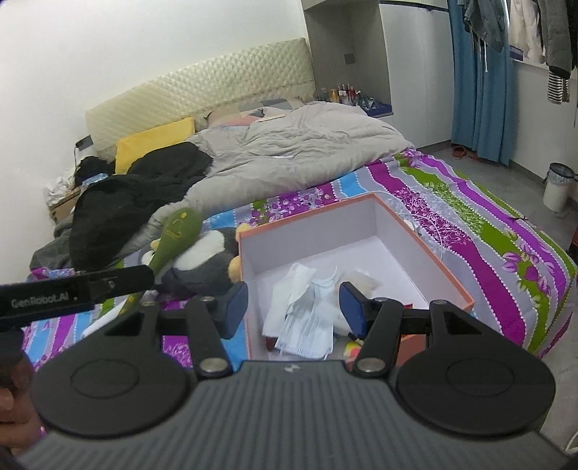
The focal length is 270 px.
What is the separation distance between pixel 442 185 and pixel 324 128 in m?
0.619

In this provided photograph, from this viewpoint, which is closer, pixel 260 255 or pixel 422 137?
pixel 260 255

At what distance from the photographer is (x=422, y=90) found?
1.758 m

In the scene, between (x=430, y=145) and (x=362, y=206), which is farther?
(x=430, y=145)

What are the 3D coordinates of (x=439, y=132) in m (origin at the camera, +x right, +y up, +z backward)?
(1.287, 0.809, -2.031)

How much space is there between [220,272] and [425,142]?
214.5cm

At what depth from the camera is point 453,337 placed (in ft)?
0.197

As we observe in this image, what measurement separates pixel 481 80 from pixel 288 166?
6.302 feet

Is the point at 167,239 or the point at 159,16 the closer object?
the point at 167,239

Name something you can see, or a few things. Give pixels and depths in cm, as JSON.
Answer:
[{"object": "tissue", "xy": [298, 280], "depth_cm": 43.7}]

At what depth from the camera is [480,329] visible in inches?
2.44

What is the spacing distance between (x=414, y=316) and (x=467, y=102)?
97.45 inches

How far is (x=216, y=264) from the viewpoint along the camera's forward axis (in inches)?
20.42

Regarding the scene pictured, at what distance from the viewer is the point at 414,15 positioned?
4.560 feet

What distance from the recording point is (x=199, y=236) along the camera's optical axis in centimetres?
58.2

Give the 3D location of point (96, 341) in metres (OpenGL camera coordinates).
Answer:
(-0.055, -0.033, -0.054)

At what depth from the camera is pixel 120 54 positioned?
142.1cm

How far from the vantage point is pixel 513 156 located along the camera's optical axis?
166.7cm
